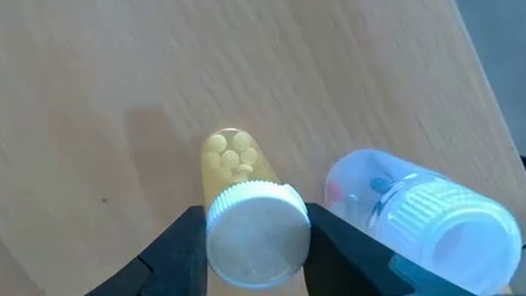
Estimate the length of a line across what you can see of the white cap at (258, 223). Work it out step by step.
Real size: about 2.6 cm
Endpoints: (258, 181), (258, 287)
Apparent size = 287 - 181 = 106 px
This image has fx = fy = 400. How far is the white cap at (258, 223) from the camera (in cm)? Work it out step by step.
Distance from the camera = focal length * real size / apparent size = 400 * 2.6 / 106 = 9.8 cm
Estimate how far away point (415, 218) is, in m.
0.108
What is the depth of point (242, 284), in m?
0.096
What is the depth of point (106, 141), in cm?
14.7
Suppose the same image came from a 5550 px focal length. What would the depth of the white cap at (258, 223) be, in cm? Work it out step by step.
Distance from the camera = focal length * real size / apparent size = 5550 * 2.6 / 106 = 136.1 cm
